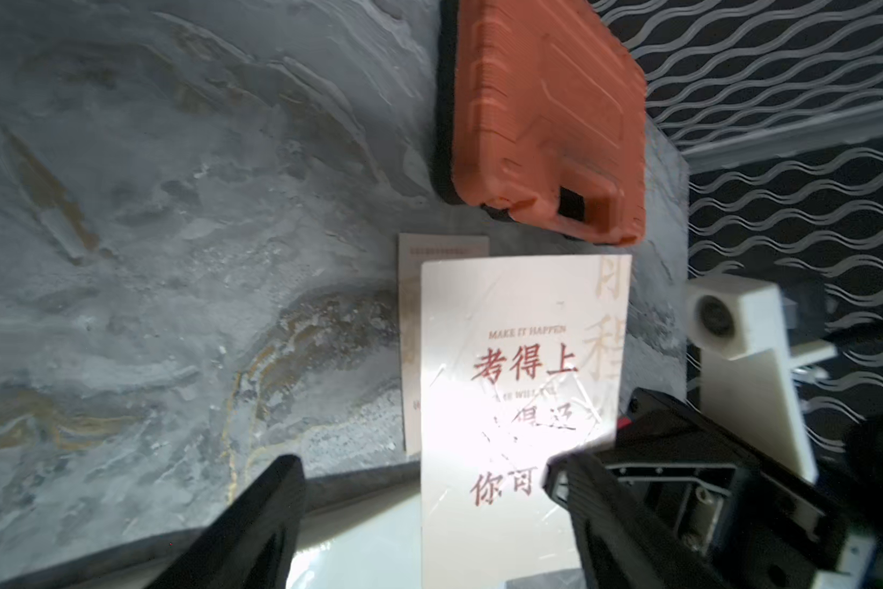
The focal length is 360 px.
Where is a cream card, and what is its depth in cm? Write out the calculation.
Location: (523, 320)
Endpoints: (526, 257), (526, 575)
Span in pixels = 575 − 257 = 318 px
True span ≈ 14.7 cm
Distance from the camera = focal length × true span / span in pixels = 360 × 14.7 / 318 = 16.6 cm
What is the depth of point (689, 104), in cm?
58.3
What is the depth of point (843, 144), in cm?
58.1
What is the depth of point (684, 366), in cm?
65.0
